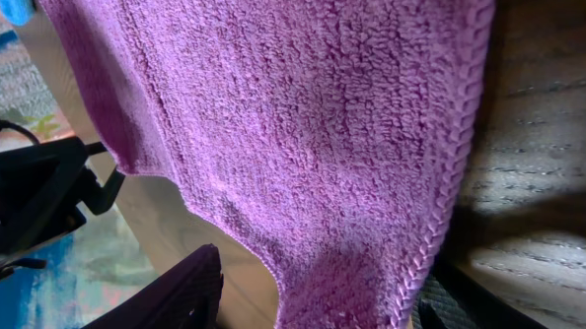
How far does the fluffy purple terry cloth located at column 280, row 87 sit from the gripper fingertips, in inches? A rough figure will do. 2 in
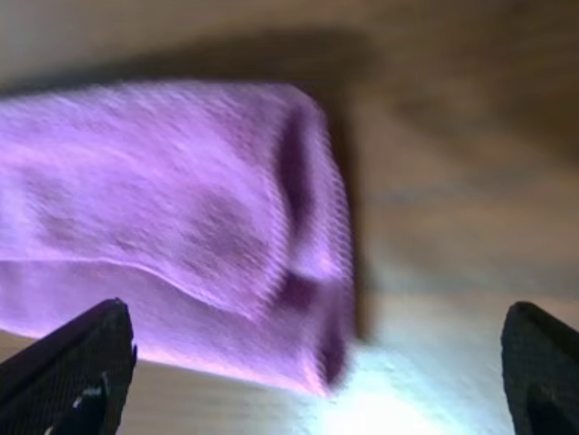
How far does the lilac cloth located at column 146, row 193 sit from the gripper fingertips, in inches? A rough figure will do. 4 in
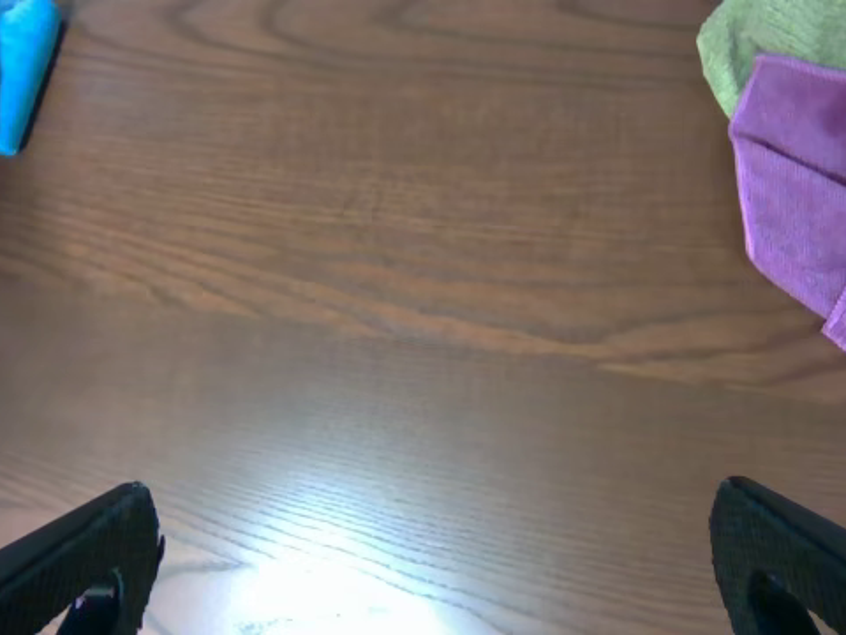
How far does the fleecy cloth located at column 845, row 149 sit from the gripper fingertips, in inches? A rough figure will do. 14 in
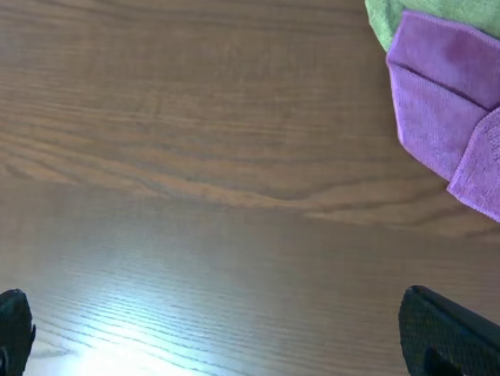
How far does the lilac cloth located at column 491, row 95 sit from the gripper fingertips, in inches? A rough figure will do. 14 in
